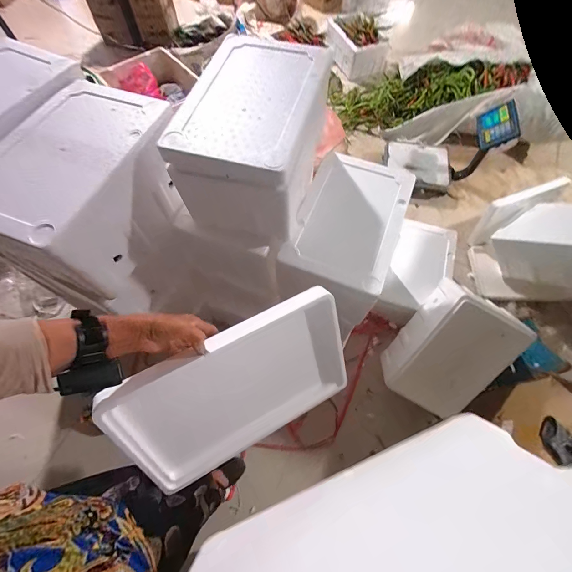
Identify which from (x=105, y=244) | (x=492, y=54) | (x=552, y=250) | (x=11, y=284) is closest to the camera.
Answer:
(x=105, y=244)

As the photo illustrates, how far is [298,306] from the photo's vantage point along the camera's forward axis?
1.738 ft

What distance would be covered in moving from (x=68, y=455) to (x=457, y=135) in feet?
7.755

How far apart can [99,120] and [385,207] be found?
26.62 inches

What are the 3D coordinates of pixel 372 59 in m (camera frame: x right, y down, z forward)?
(0.602, -1.571, 2.119)

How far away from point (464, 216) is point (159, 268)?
4.877 feet

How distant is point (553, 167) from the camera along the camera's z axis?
163.9 cm

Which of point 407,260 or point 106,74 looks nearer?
point 407,260

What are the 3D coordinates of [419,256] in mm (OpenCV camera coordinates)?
(504, -113, 1155)

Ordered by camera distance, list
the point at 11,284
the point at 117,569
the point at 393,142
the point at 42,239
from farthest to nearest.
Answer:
the point at 393,142 → the point at 11,284 → the point at 42,239 → the point at 117,569

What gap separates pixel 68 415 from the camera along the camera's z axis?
3.940 feet

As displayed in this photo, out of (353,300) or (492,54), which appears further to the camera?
(492,54)

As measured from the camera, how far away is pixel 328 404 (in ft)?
3.631

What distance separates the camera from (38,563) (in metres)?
0.309

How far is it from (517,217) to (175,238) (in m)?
1.376

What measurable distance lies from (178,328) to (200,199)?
35.9cm

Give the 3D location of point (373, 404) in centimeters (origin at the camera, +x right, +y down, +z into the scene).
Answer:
(32.7, 44.3, 114.0)

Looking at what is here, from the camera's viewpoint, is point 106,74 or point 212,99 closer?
point 212,99

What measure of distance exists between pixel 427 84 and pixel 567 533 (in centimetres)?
207.1

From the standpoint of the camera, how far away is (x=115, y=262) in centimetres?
66.4

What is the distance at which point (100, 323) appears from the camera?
416 millimetres

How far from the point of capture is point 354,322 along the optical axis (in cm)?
82.3

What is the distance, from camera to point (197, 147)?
578 millimetres
